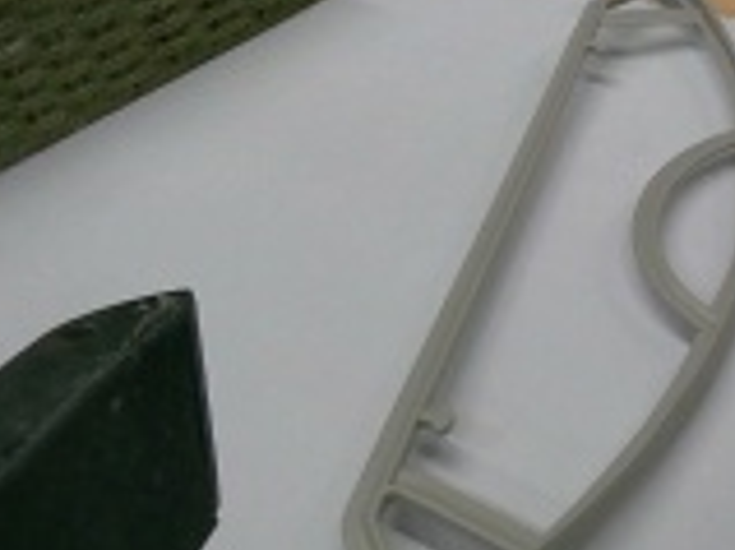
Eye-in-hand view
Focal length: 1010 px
Can you measure the spot at pixel (349, 242) to the spot at pixel (714, 25), in centimetres? Round it. Don't use digits. Twenty centimetres.
What is the distance between the camera and the spot at pixel (372, 150), in centimetres? Round it. Don't use digits. Forty-five centimetres.
Estimate the camera's range to the spot at pixel (496, 238). (in centimetres) Round it. Don't use digits. Thirty-eight centimetres.
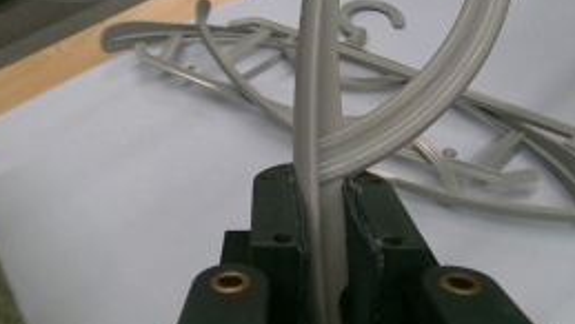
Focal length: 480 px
Can you measure the spot at pixel (58, 236) to the spot at pixel (303, 243), in centimetres? Round it. Don't use digits. Thirty centimetres.
What is the distance between the camera and the spot at pixel (58, 236), in centimetres? Round it. Don't use digits. Thirty-three centimetres.
Estimate the camera's range to the spot at pixel (418, 318). (in centimetres) Round it. Don't use digits. Seven centimetres.
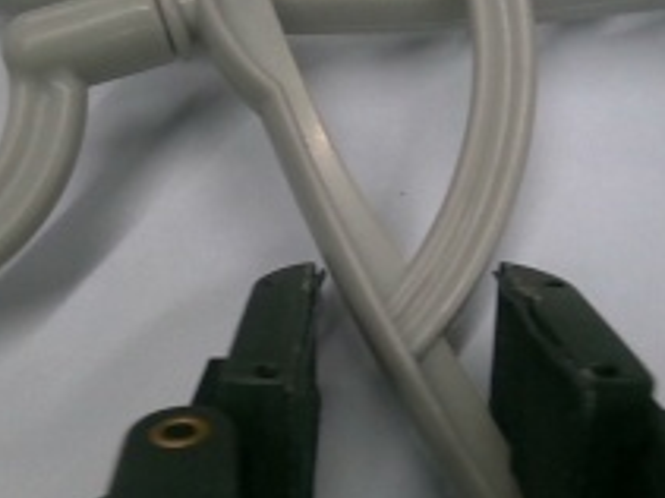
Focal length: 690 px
Can you measure the spot at pixel (215, 171) to the spot at pixel (67, 11), in centimetres? Round it. Don't use digits. Three centimetres.
What is the distance between the camera and the spot at pixel (660, 92), in centimetres? Round it. Don't use digits. Thirteen centimetres.
Estimate the camera's range to the spot at pixel (215, 171). (in centimetres) Round it. Don't use digits. Twelve centimetres.
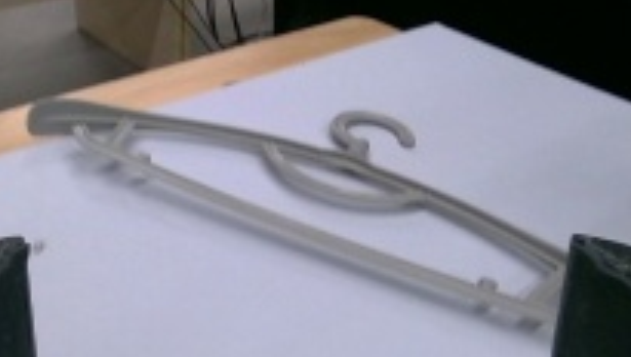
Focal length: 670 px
Can you measure the spot at pixel (435, 275) to the spot at pixel (158, 287), in centimetres? Round it. Don't use digits. Fifteen centimetres.
What is the distance between the camera and the spot at pixel (226, 124), in centimetres? Round it. Don't use digits. Fifty-one centimetres.
Estimate the camera's range to the spot at pixel (155, 306). (in centimetres) Round it. Don't use digits. Thirty-four centimetres.
